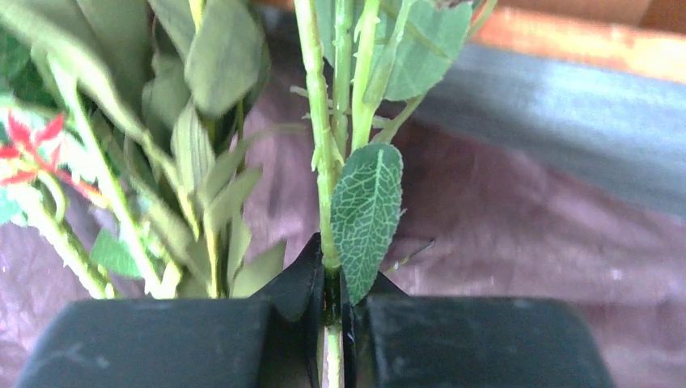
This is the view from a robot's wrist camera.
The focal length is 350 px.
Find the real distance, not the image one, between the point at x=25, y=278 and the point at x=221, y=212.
208 mm
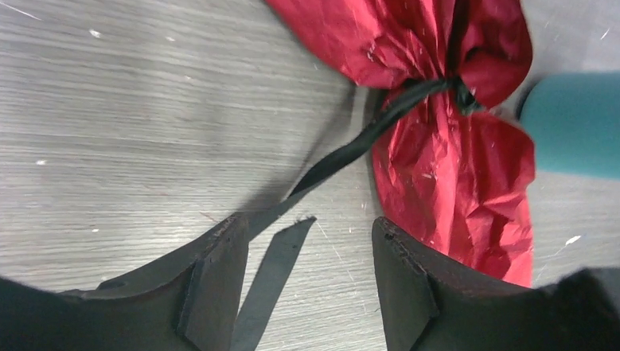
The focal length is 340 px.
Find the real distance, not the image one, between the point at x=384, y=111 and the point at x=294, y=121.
63 mm
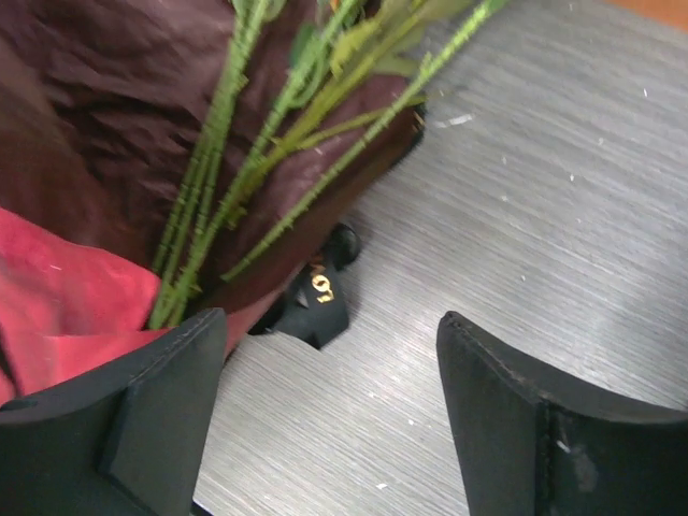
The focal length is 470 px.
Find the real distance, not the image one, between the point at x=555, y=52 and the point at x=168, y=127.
277 mm
